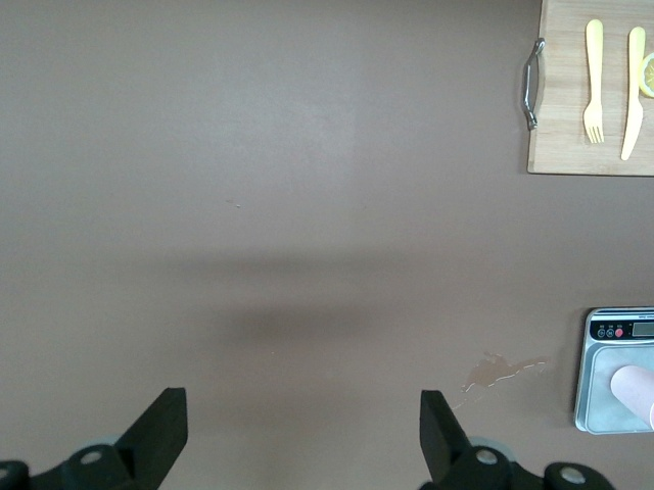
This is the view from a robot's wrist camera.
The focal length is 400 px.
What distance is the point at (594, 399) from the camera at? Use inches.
around 24in
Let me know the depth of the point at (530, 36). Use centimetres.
around 53cm
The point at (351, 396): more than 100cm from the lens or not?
no
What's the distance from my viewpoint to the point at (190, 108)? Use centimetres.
around 51cm
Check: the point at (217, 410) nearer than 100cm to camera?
yes
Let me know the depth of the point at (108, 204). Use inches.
around 20in
